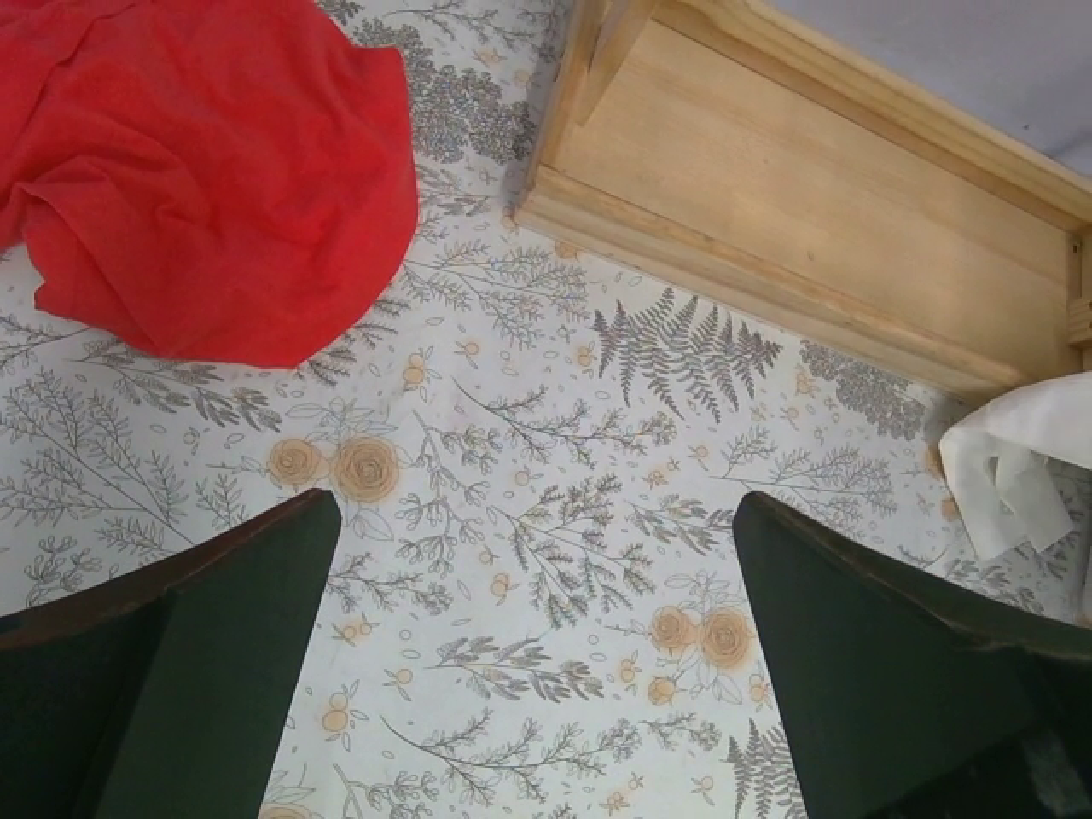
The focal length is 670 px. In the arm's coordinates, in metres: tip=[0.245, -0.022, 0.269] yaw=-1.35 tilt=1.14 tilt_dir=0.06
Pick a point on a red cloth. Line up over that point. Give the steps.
Red cloth: pixel (210, 186)
Going straight down, the gripper lands at: (398, 547)
Offset right in the image ≈ -0.117 m
Offset up in the image ≈ 0.196 m
Image right, in the arm's axes = (cos(yaw), sin(yaw)) = (cos(-1.35), sin(-1.35)) = (0.219, -0.976)
Image up, in the arm's axes = (-sin(yaw), cos(yaw)) = (0.976, 0.219)
Move = offset right * image right + offset up * image up = -0.117 * (0.219, -0.976) + 0.196 * (0.976, 0.219) = (0.166, 0.157) m
Goal = tip + move = (0.245, -0.022) + (0.166, 0.157) = (0.411, 0.135) m
Distance to move = sqrt(0.166^2 + 0.157^2) = 0.228 m
Lined up before the move (within 0.02 m)? 0.228 >= 0.02, so no
